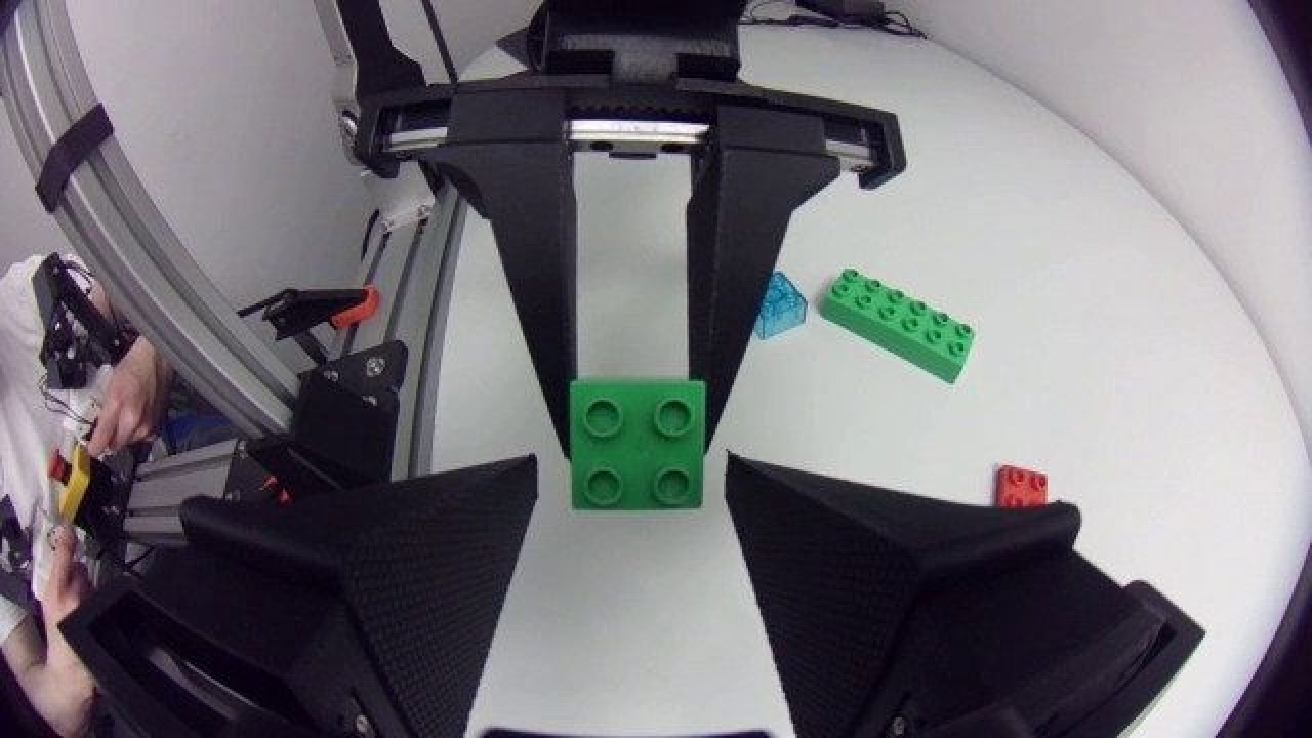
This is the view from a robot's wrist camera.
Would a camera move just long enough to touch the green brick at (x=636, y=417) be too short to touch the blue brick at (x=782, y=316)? yes
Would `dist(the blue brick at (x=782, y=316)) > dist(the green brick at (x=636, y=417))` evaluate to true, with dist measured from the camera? yes
